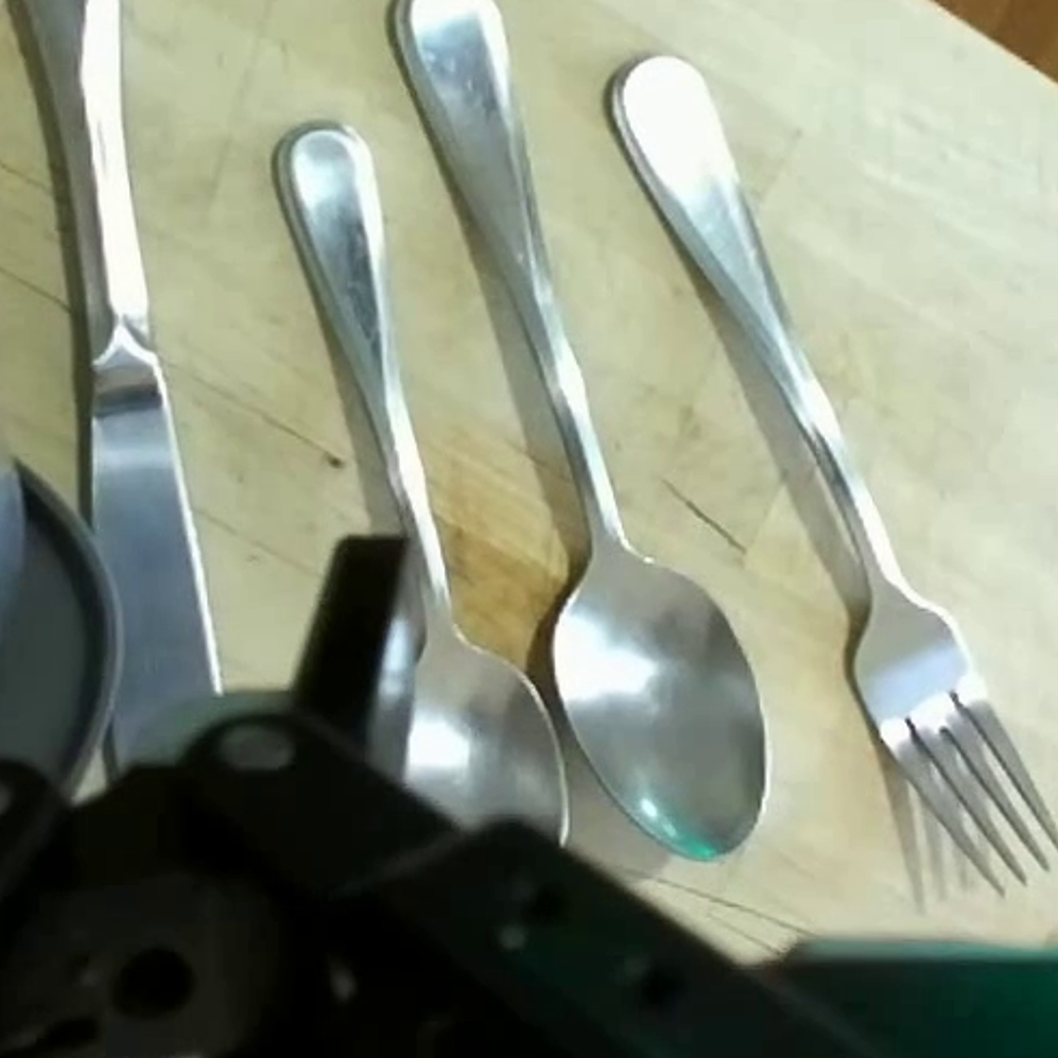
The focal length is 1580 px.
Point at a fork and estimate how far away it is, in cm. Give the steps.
Pixel: (946, 743)
Edges: (628, 68), (1010, 873)
Span in pixels = √((1010 − 628)² + (873 − 68)²) = 891 px
Real span ≈ 19.9 cm
Distance from the camera = focal length × real span / span in pixels = 1580 × 19.9 / 891 = 35.3 cm
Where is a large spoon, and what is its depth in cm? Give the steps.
Pixel: (650, 668)
Edges: (393, 3), (720, 853)
Span in pixels = √((720 − 393)² + (853 − 3)²) = 911 px
Real span ≈ 19.0 cm
Distance from the camera = focal length × real span / span in pixels = 1580 × 19.0 / 911 = 33.0 cm
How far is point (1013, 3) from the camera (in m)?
1.374
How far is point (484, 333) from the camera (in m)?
0.339
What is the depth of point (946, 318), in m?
0.362
